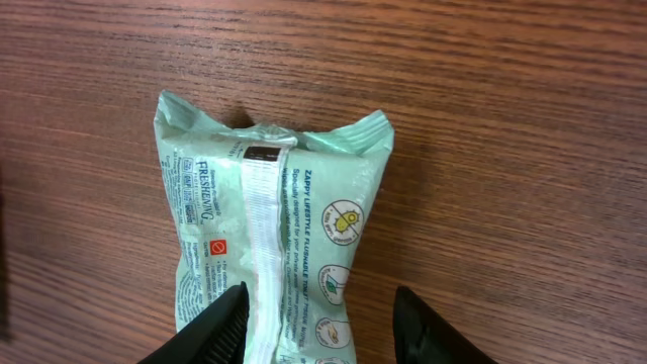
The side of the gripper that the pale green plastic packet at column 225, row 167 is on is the left.
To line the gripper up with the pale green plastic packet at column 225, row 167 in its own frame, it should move 2.8 cm to the left and 3.5 cm up.
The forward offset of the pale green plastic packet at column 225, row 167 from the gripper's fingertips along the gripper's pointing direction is 1.7 cm.
